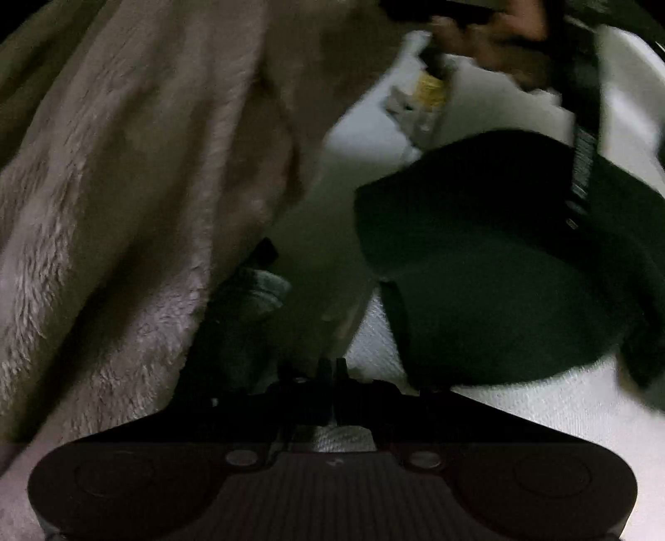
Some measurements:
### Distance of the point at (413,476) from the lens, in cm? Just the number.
4.9

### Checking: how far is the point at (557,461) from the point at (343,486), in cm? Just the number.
4.5

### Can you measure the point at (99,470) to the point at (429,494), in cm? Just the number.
6.3

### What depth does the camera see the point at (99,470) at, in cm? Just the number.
4.0

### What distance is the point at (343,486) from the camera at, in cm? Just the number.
4.7

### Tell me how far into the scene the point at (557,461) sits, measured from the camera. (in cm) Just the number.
4.5

